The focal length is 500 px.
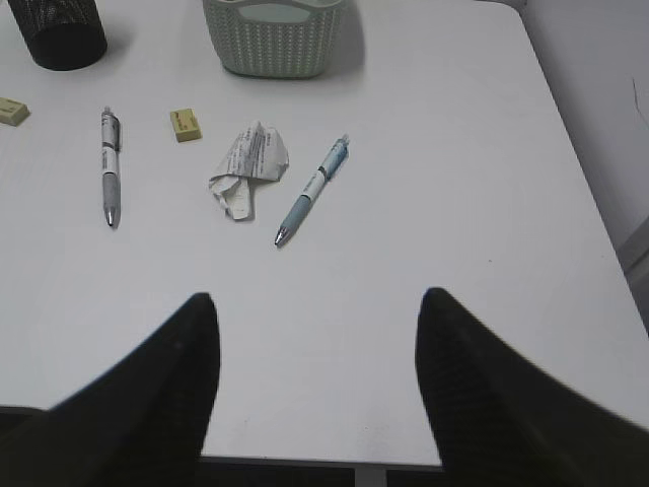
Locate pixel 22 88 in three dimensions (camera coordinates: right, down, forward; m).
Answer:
(-0.300, -0.134, 0.496)

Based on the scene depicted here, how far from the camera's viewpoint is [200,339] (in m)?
0.101

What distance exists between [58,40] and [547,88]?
1.705ft

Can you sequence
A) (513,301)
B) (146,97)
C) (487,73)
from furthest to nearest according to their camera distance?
(487,73) > (146,97) > (513,301)

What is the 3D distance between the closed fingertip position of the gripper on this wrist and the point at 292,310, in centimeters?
25.5

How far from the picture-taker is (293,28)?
480 millimetres

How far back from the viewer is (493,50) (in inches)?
23.64

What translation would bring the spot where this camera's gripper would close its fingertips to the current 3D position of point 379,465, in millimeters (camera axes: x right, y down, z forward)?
(35, 126, 194)

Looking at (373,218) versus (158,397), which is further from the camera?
(373,218)

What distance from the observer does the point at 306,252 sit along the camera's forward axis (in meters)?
0.405

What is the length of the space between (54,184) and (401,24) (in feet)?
1.416

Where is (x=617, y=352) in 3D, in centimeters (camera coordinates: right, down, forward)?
(21.7, 9.5, 37.4)

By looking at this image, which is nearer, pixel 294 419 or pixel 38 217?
pixel 294 419

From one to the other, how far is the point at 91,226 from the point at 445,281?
28.8 cm

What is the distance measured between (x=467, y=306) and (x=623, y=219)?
0.186 m

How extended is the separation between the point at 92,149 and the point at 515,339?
15.50 inches

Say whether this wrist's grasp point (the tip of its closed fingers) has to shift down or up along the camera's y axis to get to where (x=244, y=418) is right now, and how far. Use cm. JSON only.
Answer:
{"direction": "down", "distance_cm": 10.0}

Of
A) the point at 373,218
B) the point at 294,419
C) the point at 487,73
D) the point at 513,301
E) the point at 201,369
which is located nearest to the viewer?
the point at 201,369

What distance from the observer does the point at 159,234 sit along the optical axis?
40.4cm

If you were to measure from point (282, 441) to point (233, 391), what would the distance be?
0.046 metres

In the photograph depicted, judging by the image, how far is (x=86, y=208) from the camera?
41.4 centimetres

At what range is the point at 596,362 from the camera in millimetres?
367

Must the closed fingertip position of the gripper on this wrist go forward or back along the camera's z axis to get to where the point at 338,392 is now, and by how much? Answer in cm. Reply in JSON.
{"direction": "forward", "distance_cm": 21.7}

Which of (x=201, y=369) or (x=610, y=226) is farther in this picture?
(x=610, y=226)

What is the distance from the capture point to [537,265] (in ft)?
1.366

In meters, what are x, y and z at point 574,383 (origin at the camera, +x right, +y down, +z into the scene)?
(0.176, 0.112, 0.357)

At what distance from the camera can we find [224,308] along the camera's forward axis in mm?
369
